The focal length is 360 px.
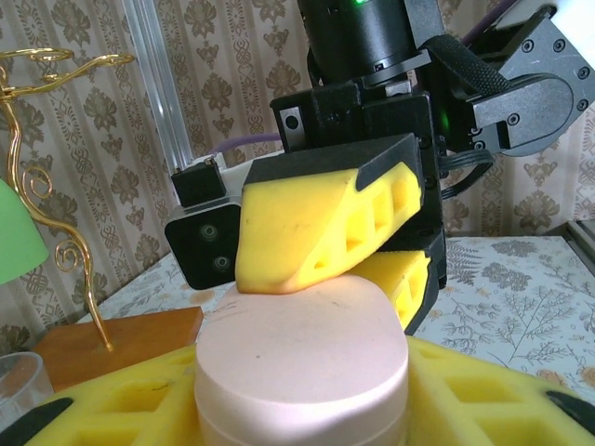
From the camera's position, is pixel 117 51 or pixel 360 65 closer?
pixel 360 65

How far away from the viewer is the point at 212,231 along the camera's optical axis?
0.17 meters

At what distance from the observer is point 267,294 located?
84 millimetres

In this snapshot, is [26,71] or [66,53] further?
[26,71]

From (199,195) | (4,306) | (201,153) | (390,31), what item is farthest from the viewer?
(201,153)

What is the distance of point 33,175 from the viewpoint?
50.9 centimetres

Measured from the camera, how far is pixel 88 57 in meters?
0.60

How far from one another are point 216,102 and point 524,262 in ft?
2.00

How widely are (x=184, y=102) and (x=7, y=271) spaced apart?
543 mm

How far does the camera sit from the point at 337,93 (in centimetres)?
13.9

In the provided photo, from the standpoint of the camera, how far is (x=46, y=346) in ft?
1.52

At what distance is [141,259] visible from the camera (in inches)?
27.40

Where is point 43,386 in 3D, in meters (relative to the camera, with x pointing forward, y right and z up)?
(0.310, -0.223, -0.142)

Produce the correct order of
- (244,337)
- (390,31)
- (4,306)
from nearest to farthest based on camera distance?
1. (244,337)
2. (390,31)
3. (4,306)

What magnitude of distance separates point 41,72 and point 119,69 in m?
0.15

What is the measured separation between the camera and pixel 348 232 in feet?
0.32

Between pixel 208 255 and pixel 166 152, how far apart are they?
656 millimetres

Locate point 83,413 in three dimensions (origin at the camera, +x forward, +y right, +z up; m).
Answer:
(0.058, -0.035, -0.031)

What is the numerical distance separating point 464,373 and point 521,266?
52.0 centimetres

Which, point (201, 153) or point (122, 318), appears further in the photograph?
point (201, 153)

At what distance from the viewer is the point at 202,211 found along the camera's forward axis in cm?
17.0

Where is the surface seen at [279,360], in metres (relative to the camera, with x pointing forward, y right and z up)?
(0.062, -0.004, -0.024)

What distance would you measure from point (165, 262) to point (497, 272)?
22.67 inches
